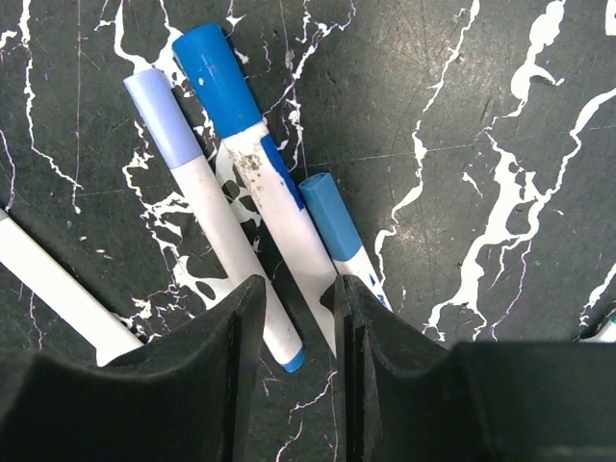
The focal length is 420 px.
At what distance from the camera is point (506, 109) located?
0.135 m

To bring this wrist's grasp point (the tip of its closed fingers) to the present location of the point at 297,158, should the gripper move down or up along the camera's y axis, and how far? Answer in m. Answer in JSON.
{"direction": "up", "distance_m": 0.044}

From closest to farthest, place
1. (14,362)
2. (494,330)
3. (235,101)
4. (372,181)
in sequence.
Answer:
(14,362) → (235,101) → (372,181) → (494,330)

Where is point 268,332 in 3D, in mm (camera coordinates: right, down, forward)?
(-15, 39, 162)

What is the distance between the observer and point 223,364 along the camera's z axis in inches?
3.76

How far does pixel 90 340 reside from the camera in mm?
174

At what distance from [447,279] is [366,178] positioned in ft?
0.172

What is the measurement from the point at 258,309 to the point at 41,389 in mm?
107

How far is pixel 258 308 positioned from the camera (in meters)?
0.143

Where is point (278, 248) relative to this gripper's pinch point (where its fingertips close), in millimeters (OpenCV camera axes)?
(-8, -12, 10)

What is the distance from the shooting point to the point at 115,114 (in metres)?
0.143

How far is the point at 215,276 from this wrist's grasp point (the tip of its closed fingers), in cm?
3.7

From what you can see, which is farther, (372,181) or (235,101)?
(372,181)

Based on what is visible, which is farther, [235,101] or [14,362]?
[235,101]

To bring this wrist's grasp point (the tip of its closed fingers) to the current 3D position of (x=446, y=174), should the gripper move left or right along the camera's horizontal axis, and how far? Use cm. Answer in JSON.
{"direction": "right", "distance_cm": 5.2}

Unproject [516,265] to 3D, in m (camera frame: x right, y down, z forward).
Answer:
(0.080, 0.013, 0.157)

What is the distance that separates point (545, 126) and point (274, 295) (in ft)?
0.370

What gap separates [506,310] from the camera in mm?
165

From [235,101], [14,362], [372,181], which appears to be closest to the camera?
[14,362]

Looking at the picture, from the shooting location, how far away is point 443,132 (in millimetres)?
139

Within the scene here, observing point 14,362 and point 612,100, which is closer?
point 14,362

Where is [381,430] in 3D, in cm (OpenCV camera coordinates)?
(1.2, 3.3, 6.8)

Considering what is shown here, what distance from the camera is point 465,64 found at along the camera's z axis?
0.130 meters

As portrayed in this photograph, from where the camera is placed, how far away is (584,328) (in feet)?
0.547

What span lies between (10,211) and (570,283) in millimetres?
216

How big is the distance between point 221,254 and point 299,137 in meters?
0.050
